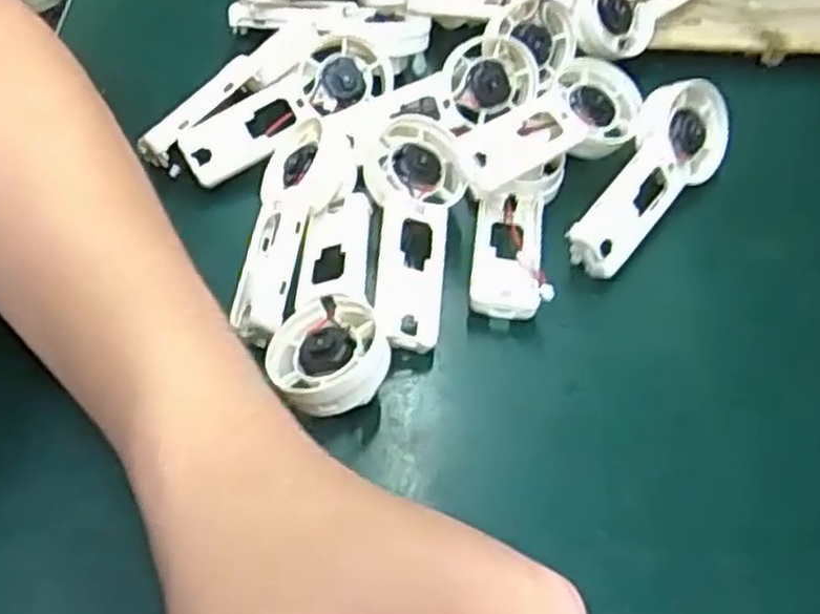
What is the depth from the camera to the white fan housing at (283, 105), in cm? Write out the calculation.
Opposite edges: (182, 163), (376, 52)
Actual span across the view ≈ 9.2 cm
Span in pixels = √((376 − 182)² + (163 − 52)²) = 224 px
Focal length ≈ 840 px
Distance = focal length × actual span ÷ span in pixels = 840 × 9.2 ÷ 224 = 34.5 cm
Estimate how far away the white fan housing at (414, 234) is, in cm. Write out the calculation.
Opposite edges: (408, 113), (427, 354)
Actual span across the view ≈ 8.8 cm
Span in pixels = √((427 − 408)² + (354 − 113)²) = 242 px
Distance = focal length × actual span ÷ span in pixels = 840 × 8.8 ÷ 242 = 30.5 cm
